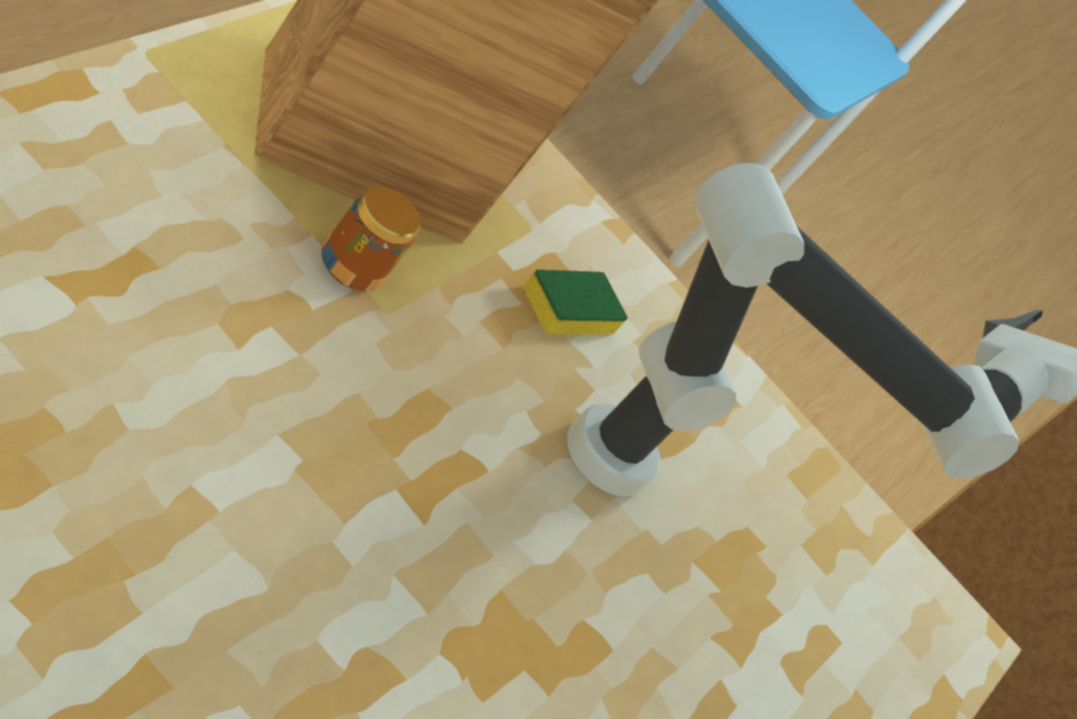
Between the spot at pixel (640,708) and the sponge near (575,302), the one that comes first in depth is the spot at pixel (640,708).
The range from the camera to the jar near (371,238) is 6 ft.
The distance from the camera to the spot at pixel (400,151) is 7 ft.
The spot at pixel (280,92) has a depth from the camera of 7 ft.
The depth of the spot at pixel (419,96) is 7 ft.
The scene depth at the spot at pixel (428,217) is 7 ft.
